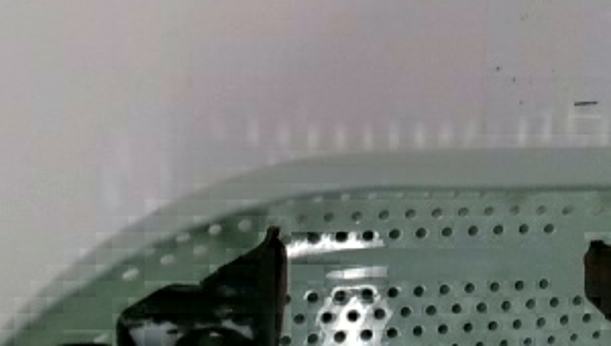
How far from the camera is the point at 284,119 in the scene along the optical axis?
0.20m

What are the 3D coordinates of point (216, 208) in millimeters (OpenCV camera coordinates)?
(-28, 11, 200)

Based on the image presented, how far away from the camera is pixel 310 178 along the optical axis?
199mm

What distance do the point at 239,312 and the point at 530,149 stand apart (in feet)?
0.41

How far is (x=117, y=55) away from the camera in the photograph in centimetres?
19.5

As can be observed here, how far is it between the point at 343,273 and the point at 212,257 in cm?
4.2

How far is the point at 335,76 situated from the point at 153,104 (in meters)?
0.06

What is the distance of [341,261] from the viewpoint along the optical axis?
0.20 m

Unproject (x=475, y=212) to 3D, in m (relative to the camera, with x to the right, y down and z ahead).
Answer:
(0.055, 0.013, 0.203)

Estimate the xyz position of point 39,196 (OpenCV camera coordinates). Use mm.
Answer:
(-83, 7, 199)

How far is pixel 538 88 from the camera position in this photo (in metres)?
0.20

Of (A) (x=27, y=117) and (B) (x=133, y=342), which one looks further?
(A) (x=27, y=117)

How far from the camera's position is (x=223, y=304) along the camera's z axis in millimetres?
119

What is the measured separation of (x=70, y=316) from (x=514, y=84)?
0.16m

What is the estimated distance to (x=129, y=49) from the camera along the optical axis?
19.4cm

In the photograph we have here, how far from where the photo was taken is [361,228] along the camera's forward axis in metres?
0.20

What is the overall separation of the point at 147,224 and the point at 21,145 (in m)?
0.05

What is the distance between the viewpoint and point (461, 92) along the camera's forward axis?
0.20 metres

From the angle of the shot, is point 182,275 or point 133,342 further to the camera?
point 182,275

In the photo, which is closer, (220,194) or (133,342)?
(133,342)
